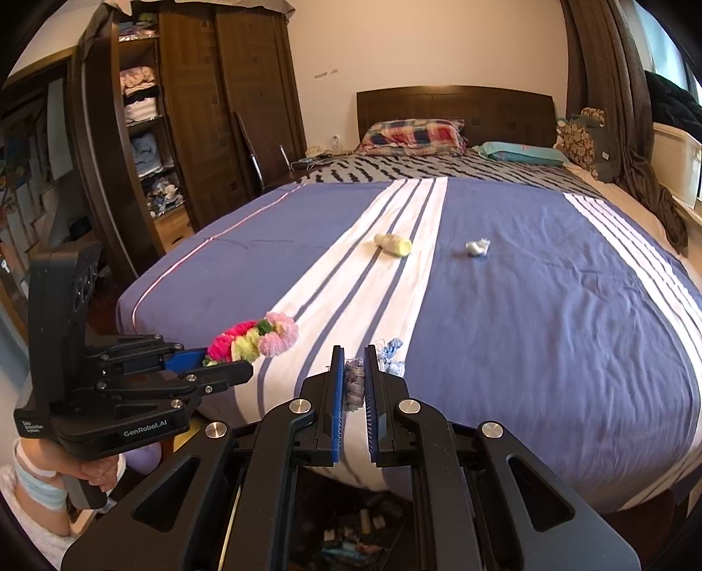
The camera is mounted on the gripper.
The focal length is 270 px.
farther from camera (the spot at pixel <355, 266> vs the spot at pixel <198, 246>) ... the spot at pixel <198, 246>
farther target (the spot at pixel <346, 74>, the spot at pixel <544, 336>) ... the spot at pixel <346, 74>
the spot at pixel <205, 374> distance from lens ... 0.150 m
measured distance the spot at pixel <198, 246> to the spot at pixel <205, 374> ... 0.625 m
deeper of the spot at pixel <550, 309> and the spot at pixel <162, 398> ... the spot at pixel <550, 309>
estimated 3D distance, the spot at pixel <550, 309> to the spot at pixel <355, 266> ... 0.308 m
